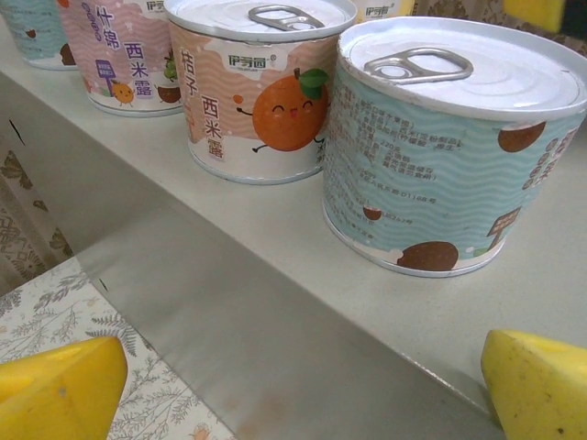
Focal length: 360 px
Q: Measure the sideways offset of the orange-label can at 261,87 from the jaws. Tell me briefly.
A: It's 14 millimetres to the left.
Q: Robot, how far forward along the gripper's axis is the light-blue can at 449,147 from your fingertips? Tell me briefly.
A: Estimated 21 millimetres.
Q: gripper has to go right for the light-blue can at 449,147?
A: Yes.
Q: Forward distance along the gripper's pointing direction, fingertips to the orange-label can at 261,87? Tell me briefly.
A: The orange-label can at 261,87 is 64 millimetres ahead.
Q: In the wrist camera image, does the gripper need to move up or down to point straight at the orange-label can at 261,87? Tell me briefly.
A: Shift up.
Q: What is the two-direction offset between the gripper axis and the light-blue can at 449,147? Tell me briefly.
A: Shift 37 millimetres to the right and 49 millimetres up.
